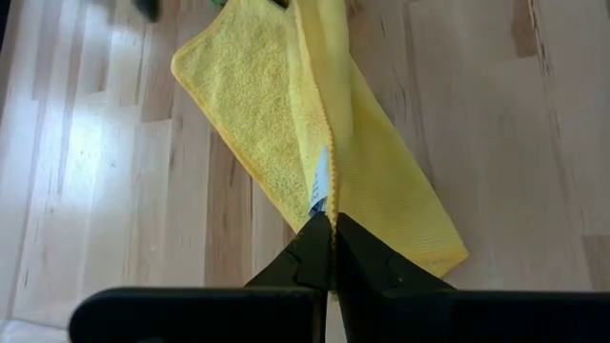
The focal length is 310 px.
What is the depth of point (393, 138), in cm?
21.4
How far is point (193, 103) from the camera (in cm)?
28.7
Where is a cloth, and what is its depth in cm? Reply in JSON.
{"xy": [265, 70], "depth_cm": 26.1}
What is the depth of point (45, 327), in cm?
29.0
